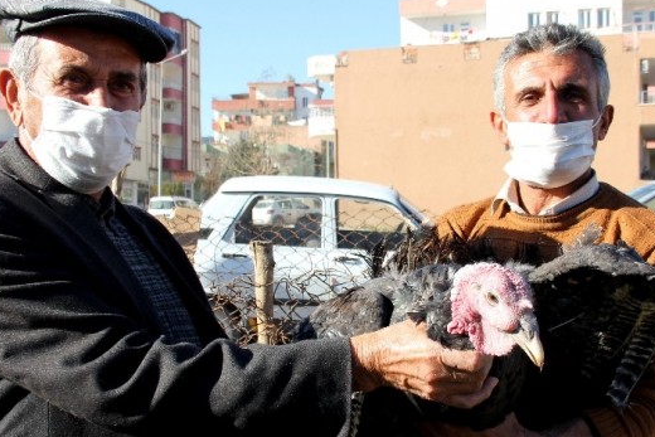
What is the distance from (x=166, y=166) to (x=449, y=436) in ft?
175

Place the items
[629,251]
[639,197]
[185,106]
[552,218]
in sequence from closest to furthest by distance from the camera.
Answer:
[629,251]
[552,218]
[639,197]
[185,106]

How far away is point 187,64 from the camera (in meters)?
55.6

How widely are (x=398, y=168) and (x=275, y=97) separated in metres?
48.4

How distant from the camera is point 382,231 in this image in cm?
668

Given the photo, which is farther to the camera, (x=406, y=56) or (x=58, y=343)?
(x=406, y=56)

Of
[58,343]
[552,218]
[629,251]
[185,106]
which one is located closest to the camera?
[58,343]

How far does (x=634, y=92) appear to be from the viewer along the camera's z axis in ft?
85.1

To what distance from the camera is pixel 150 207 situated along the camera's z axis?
29.6 m

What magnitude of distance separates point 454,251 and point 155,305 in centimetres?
87

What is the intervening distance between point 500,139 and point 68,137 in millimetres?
1326

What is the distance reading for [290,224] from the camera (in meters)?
6.89

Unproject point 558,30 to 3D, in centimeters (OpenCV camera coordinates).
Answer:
(67, -54, 226)

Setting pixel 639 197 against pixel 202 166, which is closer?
pixel 639 197

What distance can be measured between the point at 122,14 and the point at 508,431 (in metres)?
1.35

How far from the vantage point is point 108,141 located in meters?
1.95

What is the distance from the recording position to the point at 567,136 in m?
2.26

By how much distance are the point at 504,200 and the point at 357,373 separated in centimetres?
103

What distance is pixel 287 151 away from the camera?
52.6m

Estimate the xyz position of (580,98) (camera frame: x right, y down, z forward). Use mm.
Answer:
(754, -358, 2310)

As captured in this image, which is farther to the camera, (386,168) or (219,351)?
(386,168)

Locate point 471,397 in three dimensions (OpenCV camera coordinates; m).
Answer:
(0.30, 0.37, 1.59)

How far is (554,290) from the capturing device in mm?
1907
